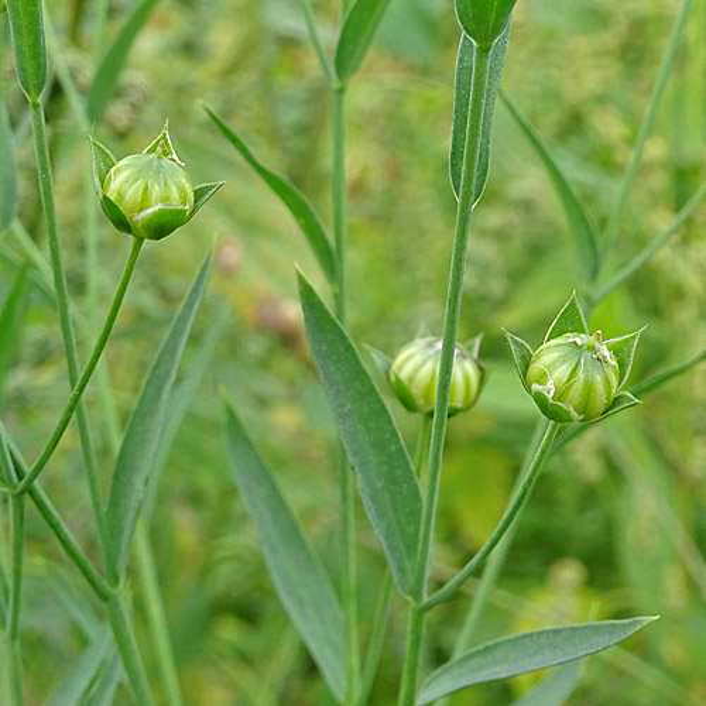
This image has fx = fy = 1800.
How long is the thin branching stem at (x=88, y=370) physically? -> Roughly 2 centimetres.
Can you tell me whether the green stem at (x=343, y=459) or the sepal at (x=624, y=352) is closer to the camera? -> The sepal is nearer the lens.
depth from camera for the thin branching stem at (x=88, y=370) -> It's about 12 centimetres away.
